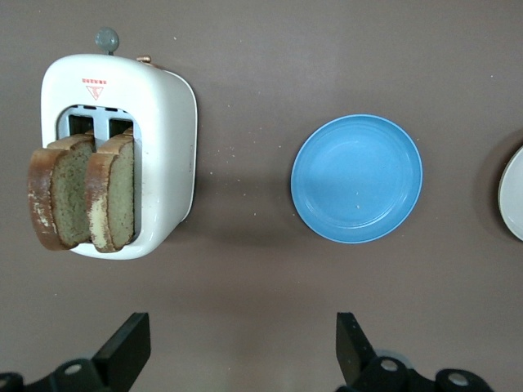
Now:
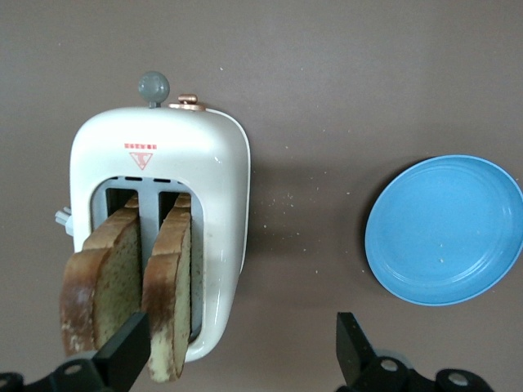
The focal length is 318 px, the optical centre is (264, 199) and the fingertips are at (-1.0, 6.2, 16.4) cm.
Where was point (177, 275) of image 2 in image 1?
[112, 166]
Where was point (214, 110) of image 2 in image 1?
[168, 71]
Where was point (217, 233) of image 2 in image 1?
[153, 152]
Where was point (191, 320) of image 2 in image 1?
[134, 224]
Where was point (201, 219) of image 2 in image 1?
[140, 140]
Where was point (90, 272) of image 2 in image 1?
[49, 159]
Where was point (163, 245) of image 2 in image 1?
[105, 148]
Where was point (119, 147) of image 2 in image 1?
[78, 81]
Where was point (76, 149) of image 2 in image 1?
[45, 83]
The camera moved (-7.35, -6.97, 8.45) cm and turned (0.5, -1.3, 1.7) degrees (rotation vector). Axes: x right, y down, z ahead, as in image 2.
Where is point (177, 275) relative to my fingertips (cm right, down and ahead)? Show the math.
In image 1: (112, 166)
Lens distortion: small
Without the rotation = (112, 166) rotated by (-0.5, 1.3, -1.7) degrees = (120, 173)
Shift in y = 173 - 275 = -102 px
Pixels from centre = 173 - 199 = -26 px
Depth = (focal length · move down - pixels from centre · move ahead) / shift = (318 · (-6.97) - (-26) · 8.45) / (-102) = (-2216.46 - (-219.7)) / (-102) = -1996.76 / (-102) = 19.6 cm
Right of the camera = (x - centre x) · depth / focal length = (177 - 264) · 19.6 / 318 = -5.4 cm
Down from the camera = (y - centre y) · depth / focal length = (275 - 199) · 19.6 / 318 = 4.7 cm
Offset = (right, down, depth) - fingertips = (-5.4, 4.7, 19.6) - (-1.0, 6.2, 16.4) = (-4.4, -1.5, 3.2) cm
Between the fingers? no
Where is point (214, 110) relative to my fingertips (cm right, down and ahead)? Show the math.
In image 1: (168, 71)
Lens distortion: small
Without the rotation = (168, 71) rotated by (-0.5, 1.3, -1.7) degrees = (172, 78)
Shift in x = 172 - 214 = -42 px
Pixels from centre = 172 - 264 = -92 px
Depth = (focal length · move right - pixels from centre · move ahead) / shift = (318 · (-7.35) - (-92) · 8.45) / (-42) = (-2337.3 - (-777.4)) / (-42) = -1559.9 / (-42) = 37.1 cm
Right of the camera = (x - centre x) · depth / focal length = (214 - 264) · 37.1 / 318 = -5.8 cm
Down from the camera = (y - centre y) · depth / focal length = (110 - 199) · 37.1 / 318 = -10.4 cm
Offset = (right, down, depth) - fingertips = (-5.8, -10.4, 37.1) - (-1.0, 6.2, 16.4) = (-4.8, -16.6, 20.7) cm
Between the fingers? no
